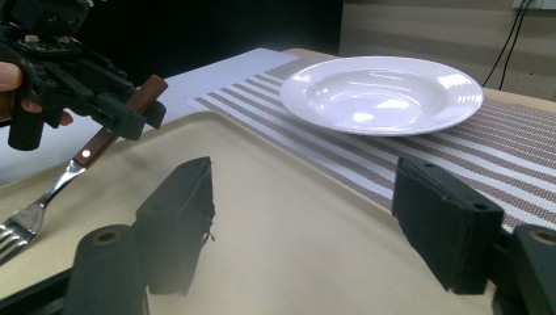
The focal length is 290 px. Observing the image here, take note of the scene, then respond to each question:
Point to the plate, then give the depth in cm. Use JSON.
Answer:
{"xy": [380, 92], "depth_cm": 36.2}

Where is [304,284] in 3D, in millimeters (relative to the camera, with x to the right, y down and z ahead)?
(16, 76, 171)

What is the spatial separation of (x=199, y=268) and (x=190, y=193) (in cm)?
13.2

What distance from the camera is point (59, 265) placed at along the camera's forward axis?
0.652ft

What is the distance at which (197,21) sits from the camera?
2.577 ft

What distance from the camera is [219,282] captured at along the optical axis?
177 millimetres

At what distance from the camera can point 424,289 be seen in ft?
0.528

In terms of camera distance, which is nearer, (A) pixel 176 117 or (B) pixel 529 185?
(B) pixel 529 185

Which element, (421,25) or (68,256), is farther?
(421,25)

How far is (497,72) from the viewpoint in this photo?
1189mm

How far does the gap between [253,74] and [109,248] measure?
461 millimetres

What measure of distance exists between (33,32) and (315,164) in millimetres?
255

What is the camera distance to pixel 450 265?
0.227ft

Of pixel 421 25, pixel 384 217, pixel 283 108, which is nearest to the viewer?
pixel 384 217

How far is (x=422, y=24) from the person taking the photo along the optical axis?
1.298 metres

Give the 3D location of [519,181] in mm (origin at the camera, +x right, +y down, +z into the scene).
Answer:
(194, 20, 226)

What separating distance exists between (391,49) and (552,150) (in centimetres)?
135.1

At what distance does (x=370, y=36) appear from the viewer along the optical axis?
1.488 m

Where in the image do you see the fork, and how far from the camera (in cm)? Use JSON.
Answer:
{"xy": [99, 148], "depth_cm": 23.2}
